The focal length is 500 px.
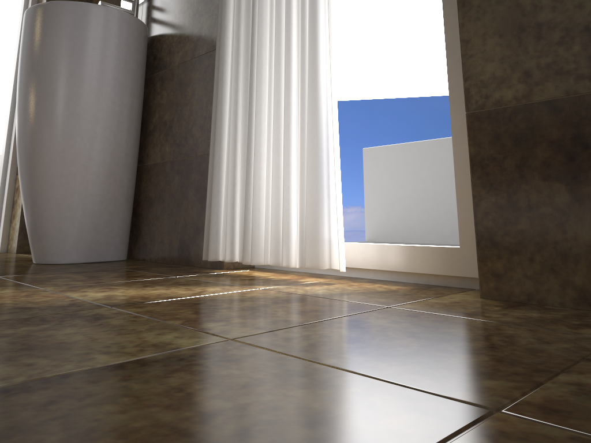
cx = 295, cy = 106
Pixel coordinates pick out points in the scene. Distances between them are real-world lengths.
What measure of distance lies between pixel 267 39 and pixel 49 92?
800 mm

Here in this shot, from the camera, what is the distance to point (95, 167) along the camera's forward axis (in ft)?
5.64

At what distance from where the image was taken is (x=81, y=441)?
329 millimetres

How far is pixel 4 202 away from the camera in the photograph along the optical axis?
2.38 metres

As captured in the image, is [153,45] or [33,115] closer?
[33,115]

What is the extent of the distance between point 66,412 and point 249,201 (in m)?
0.99

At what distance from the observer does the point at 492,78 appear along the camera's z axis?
0.98m

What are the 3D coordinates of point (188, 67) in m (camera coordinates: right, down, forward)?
(-0.39, -0.14, 1.81)

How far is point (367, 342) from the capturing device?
0.60 meters

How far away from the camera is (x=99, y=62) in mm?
1754

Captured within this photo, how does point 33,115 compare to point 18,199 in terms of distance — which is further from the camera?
point 18,199

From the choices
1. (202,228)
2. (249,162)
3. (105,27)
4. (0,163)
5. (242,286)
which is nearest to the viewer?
(242,286)

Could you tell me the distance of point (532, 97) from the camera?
92 centimetres

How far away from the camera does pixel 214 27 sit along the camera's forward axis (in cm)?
173

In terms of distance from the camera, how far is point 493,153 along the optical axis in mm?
958

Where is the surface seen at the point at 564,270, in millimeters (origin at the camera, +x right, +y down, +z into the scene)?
(454, 276, 840)

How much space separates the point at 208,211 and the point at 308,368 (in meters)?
1.04

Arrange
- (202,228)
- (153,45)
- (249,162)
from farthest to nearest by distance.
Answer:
1. (153,45)
2. (202,228)
3. (249,162)

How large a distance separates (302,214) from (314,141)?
184mm

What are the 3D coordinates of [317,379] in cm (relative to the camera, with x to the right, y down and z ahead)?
(2, 25, 46)

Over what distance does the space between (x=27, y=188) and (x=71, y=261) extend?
29 centimetres

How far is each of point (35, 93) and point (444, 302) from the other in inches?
57.8

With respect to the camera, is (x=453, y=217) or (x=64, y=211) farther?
(x=453, y=217)
